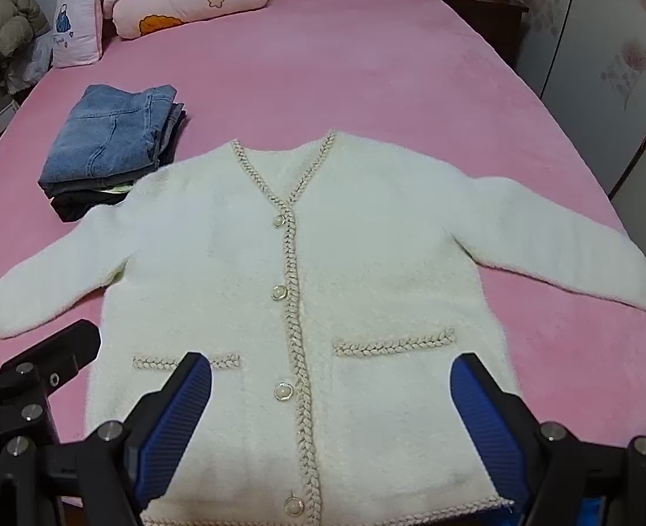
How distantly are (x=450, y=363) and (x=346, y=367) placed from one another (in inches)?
4.86

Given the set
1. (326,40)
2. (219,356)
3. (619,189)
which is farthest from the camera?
(619,189)

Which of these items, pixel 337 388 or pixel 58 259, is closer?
pixel 337 388

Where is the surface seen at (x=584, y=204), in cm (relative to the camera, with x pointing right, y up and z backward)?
(50.1, 11.0, -55.1)

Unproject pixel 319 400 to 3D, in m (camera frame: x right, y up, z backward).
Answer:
(-0.005, -0.153, -0.382)

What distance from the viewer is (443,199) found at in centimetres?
53.8

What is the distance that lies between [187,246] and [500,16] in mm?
1879

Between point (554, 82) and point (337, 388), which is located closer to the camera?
point (337, 388)

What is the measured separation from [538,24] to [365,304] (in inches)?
77.87

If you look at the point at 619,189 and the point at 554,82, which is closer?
the point at 619,189

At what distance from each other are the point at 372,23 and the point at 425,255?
0.934m

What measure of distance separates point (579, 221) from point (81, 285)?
865 mm

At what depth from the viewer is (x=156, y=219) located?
1.836 feet

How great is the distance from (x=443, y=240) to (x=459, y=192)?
107mm

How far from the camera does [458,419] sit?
0.358 m

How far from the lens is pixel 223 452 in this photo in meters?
0.354

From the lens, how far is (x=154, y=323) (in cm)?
45.3

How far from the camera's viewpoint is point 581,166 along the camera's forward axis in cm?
60.9

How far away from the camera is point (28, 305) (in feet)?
1.620

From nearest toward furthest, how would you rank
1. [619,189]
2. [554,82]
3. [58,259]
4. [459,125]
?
1. [58,259]
2. [459,125]
3. [619,189]
4. [554,82]

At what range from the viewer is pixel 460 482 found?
0.321m

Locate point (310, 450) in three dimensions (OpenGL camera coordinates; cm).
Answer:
(-1.3, -20.1, -34.9)

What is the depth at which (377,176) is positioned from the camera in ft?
1.903
